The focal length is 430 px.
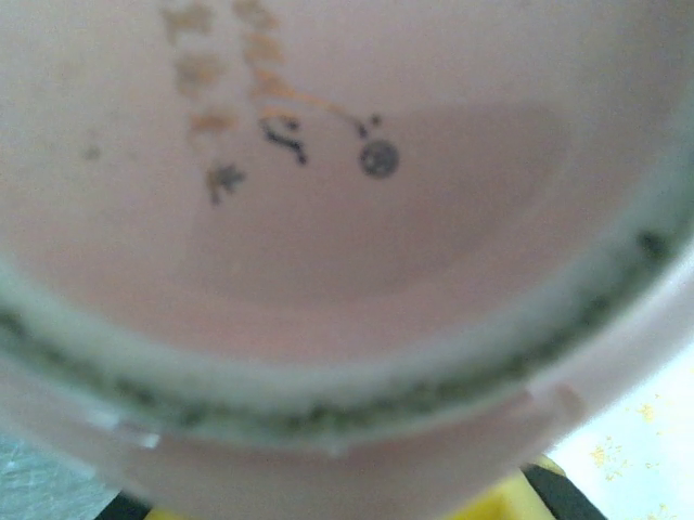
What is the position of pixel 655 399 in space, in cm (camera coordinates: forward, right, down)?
(60.6, 45.0, 19.8)

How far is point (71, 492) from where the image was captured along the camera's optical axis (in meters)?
0.338

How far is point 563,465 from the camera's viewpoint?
61.4 cm

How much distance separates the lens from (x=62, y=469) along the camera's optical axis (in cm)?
33.1

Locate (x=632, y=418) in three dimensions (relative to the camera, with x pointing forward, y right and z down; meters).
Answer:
(0.606, 0.418, 0.227)

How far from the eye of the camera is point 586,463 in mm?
604

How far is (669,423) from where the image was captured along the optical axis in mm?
587

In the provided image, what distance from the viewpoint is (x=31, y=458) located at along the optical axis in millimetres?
311

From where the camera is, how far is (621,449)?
1.954 feet

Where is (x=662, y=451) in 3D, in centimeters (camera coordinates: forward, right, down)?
(57.6, 43.7, 25.9)

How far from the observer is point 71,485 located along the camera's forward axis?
1.109ft

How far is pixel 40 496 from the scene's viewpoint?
31.9 cm
